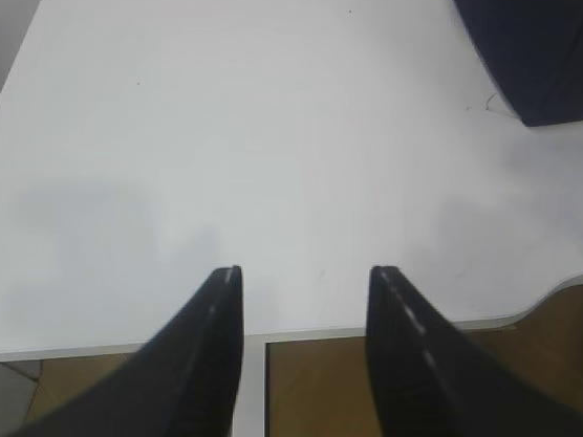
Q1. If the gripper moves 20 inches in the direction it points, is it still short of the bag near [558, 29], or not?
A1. No.

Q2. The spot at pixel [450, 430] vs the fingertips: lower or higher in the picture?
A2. In the picture, the spot at pixel [450, 430] appears lower than the fingertips.

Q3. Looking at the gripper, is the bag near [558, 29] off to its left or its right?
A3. Right for the bag near [558, 29].

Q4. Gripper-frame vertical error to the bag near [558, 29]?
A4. You'd move 1.4 inches up.

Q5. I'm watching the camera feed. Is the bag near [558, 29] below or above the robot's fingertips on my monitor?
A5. In the image, the bag near [558, 29] is above the robot's fingertips.

